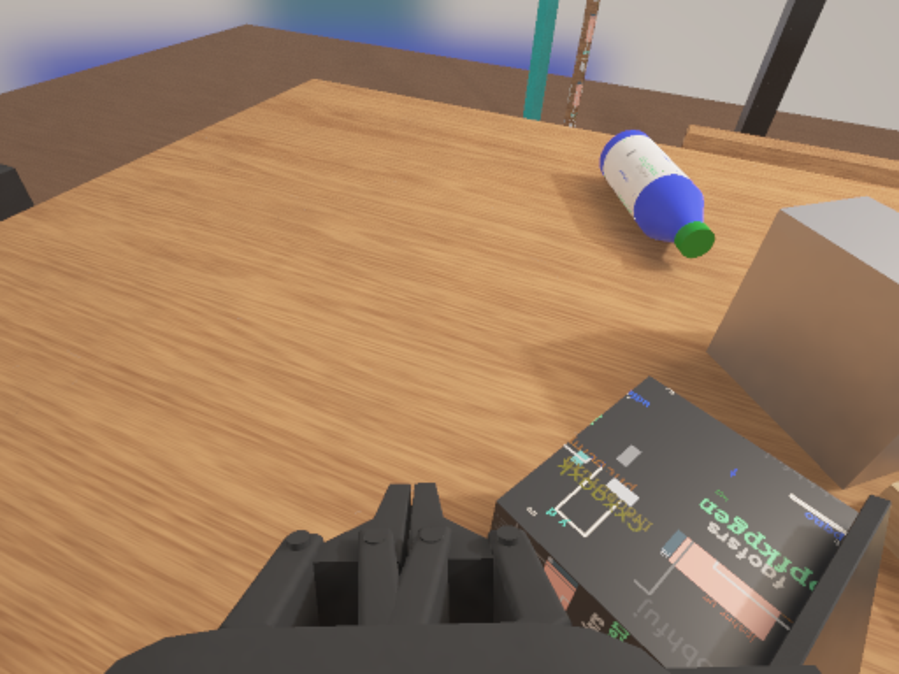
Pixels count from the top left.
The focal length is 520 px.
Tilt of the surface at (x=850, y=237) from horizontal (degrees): 0°
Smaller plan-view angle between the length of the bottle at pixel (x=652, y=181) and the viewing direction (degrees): 8°
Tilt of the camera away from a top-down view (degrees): 48°
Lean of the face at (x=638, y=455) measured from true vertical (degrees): 90°
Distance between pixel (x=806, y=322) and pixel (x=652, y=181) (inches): 8.9 inches
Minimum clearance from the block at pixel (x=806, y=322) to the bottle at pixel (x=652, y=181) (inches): 3.5 inches
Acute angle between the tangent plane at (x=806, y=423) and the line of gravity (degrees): 0°
